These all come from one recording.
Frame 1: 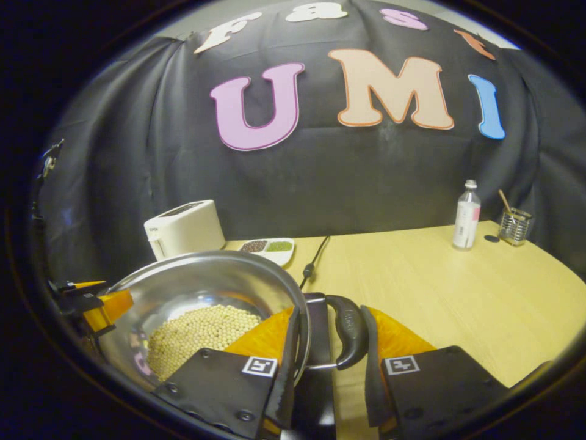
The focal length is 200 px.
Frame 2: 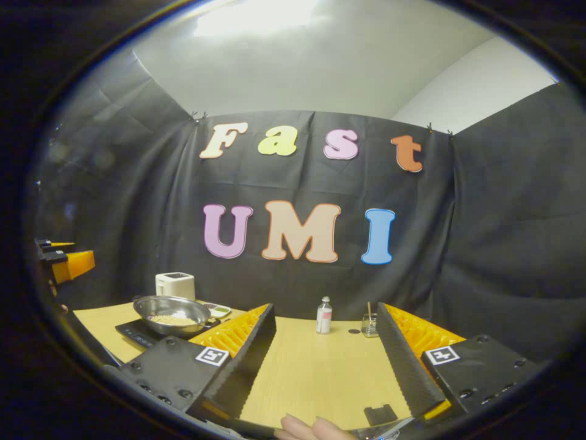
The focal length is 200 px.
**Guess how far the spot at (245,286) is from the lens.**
93.6 centimeters.

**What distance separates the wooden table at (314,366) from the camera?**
43.9 centimeters.

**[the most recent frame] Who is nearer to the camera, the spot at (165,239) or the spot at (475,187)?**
The spot at (475,187).

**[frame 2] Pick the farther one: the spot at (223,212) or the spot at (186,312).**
The spot at (223,212).

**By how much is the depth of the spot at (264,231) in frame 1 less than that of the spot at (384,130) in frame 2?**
36.4 centimeters.

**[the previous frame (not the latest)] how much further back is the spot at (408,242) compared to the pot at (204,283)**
22.0 centimeters.

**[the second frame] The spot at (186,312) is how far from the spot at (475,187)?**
142.4 centimeters.

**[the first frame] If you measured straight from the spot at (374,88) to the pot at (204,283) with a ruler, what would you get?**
62.5 centimeters.

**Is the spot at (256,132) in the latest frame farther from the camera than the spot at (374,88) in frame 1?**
Yes.

